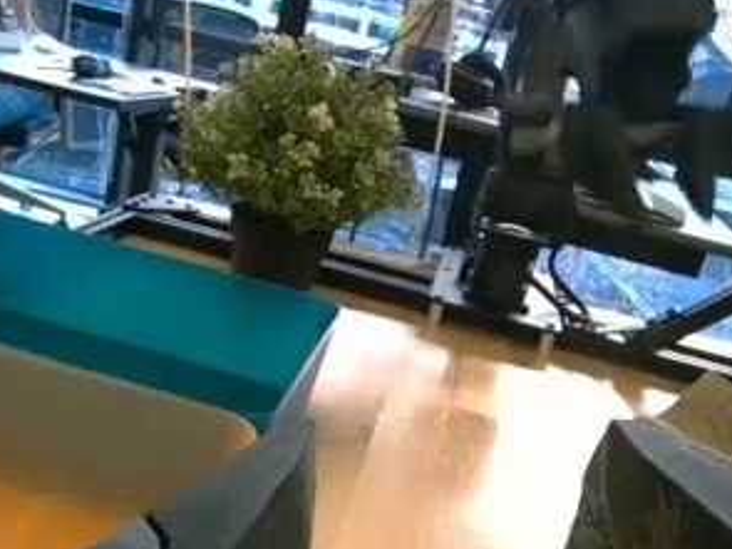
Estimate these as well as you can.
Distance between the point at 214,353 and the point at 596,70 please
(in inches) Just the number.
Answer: 12.4
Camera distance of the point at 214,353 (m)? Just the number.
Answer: 0.556
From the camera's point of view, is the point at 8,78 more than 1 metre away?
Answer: Yes
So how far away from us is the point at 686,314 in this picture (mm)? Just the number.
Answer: 754
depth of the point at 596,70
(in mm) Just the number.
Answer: 517
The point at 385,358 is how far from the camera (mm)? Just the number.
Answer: 651
